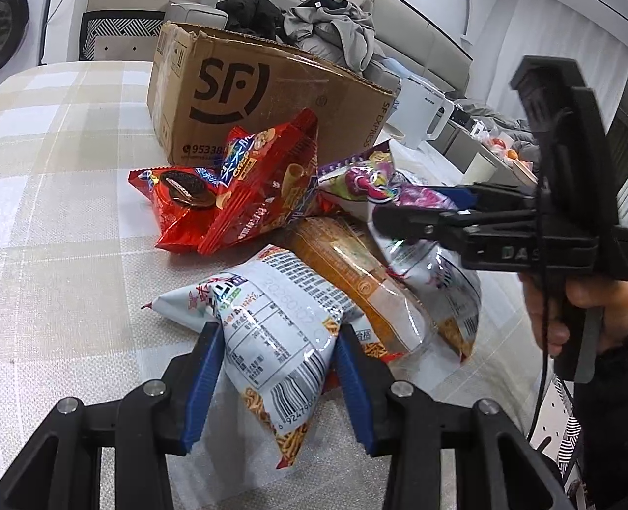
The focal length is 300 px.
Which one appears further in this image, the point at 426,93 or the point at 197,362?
the point at 426,93

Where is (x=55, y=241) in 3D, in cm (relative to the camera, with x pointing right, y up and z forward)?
(-14.4, 0.8, 12.2)

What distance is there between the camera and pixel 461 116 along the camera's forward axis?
1627 mm

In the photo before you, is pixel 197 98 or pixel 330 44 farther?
pixel 330 44

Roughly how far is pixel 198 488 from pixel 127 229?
14.5cm

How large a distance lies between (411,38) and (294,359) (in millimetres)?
3480

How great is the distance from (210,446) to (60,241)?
0.136 m

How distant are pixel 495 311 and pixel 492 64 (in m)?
4.481

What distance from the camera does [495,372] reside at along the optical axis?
0.206m

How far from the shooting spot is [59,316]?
0.100 m

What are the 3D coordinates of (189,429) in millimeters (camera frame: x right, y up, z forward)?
(-30, -45, 62)

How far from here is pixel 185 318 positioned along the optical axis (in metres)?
0.124

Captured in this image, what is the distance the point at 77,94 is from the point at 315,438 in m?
0.426

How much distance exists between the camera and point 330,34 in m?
1.653

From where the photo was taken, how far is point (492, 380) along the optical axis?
198 millimetres

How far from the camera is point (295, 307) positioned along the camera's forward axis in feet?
0.380

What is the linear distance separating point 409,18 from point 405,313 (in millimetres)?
3381

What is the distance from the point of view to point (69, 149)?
0.174 metres

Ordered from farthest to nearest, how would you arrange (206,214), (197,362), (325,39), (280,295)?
(325,39)
(206,214)
(280,295)
(197,362)

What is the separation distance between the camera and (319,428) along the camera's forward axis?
12.7 centimetres

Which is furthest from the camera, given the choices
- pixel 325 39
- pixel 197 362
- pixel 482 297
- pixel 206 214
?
pixel 325 39

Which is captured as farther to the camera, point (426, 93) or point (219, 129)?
point (426, 93)

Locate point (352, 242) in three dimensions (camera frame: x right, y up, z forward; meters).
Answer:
(0.022, 0.008, 0.176)
